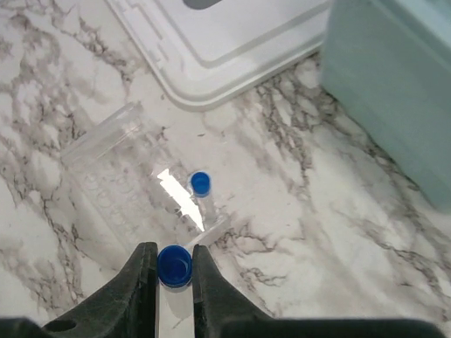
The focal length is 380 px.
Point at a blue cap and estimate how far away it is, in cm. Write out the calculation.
Location: (173, 258)
Endpoints: (174, 245), (174, 287)
Apparent span = 287 − 245 = 42 px
True span ≈ 1.5 cm
Depth = focal length × true span / apparent span = 380 × 1.5 / 42 = 13.6 cm
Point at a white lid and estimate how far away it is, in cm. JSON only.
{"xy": [214, 47], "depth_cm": 35.4}
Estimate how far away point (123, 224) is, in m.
0.32
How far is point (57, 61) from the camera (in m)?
0.38
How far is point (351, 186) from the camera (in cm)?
31.7
